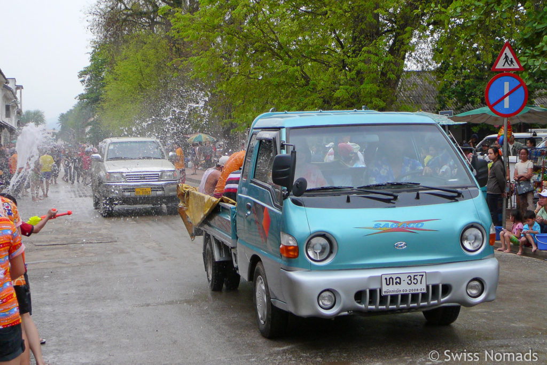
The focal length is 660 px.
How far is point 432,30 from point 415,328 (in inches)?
502

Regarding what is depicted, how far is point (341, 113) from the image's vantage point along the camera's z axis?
20.9ft

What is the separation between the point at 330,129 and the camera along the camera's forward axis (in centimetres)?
589

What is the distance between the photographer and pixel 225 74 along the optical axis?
18.7m

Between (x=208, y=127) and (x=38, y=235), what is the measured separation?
94.2 ft

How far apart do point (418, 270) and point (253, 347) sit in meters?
1.58

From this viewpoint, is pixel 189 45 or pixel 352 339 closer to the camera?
pixel 352 339

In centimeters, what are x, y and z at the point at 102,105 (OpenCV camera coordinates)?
(-1523, -684, 5834)

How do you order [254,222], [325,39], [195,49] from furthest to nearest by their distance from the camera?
[195,49]
[325,39]
[254,222]

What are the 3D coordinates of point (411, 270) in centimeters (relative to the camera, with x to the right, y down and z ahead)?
(108, 68, 512)

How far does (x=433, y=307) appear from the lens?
5.16m

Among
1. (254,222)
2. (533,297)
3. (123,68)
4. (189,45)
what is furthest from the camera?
(123,68)

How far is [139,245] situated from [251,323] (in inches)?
240

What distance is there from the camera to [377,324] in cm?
634

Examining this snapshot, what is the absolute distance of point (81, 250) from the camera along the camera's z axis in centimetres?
1168

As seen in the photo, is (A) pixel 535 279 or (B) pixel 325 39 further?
(B) pixel 325 39

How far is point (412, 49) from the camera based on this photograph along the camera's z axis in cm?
1706

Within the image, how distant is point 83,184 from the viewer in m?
34.5

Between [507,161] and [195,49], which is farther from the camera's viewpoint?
[195,49]

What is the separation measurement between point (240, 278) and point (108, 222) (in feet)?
29.0

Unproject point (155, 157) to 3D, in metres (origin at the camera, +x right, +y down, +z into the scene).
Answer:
(-3.36, -0.70, 18.64)

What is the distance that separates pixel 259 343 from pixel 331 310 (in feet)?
3.29

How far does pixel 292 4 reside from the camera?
1748cm
